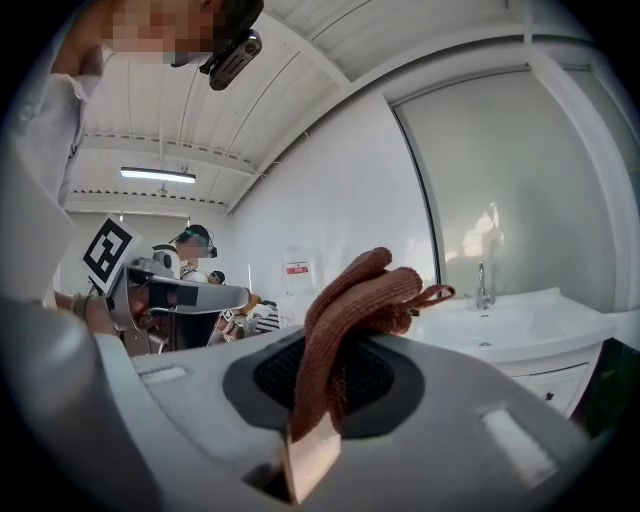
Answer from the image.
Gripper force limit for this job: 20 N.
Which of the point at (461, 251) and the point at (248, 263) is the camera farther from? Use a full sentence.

Measured from the camera, the farther of the point at (461, 251) and the point at (248, 263) is the point at (248, 263).

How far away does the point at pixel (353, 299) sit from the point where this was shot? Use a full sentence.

From where the picture was taken, the point at pixel (353, 299) is about 0.09 m away.

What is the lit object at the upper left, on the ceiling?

A long ceiling light

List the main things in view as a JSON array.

["brown fabric item", "gripper", "sink", "faucet", "mirror", "cabinet", "ceiling light", "black and white marker", "people"]

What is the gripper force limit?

20 N

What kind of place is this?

It is an indoor room with white walls, a white ceiling and a washbasin.

